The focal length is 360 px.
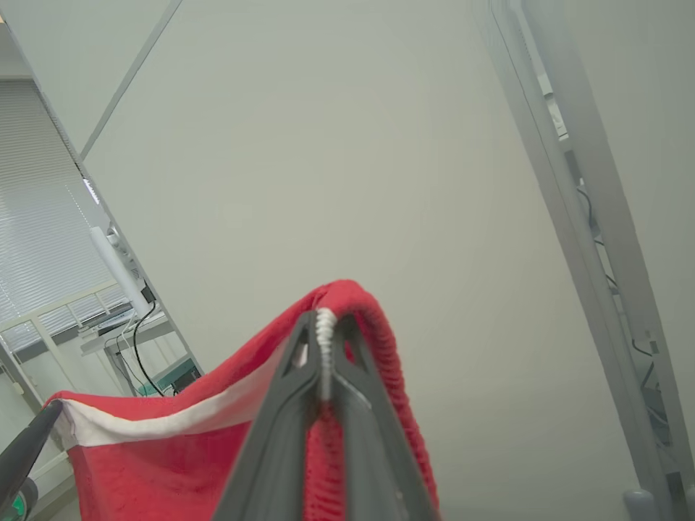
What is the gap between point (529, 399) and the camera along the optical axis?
54.4cm

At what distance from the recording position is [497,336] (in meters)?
0.539

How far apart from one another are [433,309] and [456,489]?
36.8 cm

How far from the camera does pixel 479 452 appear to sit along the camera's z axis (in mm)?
614

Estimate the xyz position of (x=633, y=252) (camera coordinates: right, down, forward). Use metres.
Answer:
(0.326, -0.009, 0.422)

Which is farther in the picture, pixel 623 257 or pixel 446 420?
pixel 446 420

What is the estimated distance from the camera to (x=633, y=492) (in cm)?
50.8

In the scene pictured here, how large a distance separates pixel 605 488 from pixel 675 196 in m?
0.422

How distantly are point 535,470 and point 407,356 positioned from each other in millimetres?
259

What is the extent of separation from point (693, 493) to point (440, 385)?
347 millimetres

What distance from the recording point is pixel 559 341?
499 mm

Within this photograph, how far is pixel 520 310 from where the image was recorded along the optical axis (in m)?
0.510

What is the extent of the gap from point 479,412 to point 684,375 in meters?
0.267

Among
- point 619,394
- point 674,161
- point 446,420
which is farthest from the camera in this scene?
point 446,420

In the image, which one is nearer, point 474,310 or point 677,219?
point 677,219

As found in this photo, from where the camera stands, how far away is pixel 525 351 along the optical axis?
1.725ft

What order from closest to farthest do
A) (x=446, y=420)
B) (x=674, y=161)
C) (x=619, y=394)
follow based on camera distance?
(x=674, y=161), (x=619, y=394), (x=446, y=420)

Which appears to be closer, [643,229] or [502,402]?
[643,229]

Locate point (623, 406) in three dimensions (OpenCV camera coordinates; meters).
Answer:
(0.365, 0.193, 0.486)

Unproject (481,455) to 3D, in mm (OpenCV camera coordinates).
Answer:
(224, 330, 614)

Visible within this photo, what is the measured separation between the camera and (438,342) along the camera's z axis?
0.589 meters

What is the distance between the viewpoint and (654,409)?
0.471m

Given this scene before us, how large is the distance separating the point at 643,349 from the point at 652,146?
250mm
